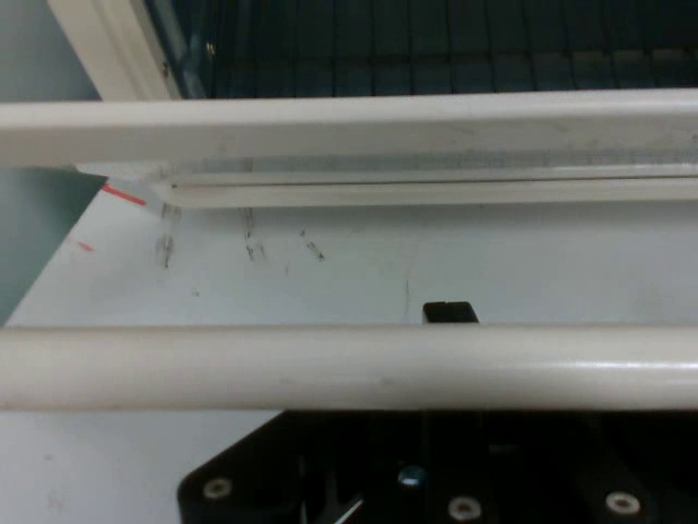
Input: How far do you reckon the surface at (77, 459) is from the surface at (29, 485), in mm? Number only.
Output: 27
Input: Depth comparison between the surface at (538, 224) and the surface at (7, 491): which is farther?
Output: surface at (538, 224)
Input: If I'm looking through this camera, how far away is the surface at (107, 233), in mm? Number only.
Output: 422
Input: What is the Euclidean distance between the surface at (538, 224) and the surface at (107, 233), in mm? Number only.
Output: 270
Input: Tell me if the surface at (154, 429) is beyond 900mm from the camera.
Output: no
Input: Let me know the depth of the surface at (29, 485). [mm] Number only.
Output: 349
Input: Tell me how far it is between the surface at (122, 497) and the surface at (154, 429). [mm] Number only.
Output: 36
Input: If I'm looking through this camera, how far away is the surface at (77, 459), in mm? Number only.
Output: 355
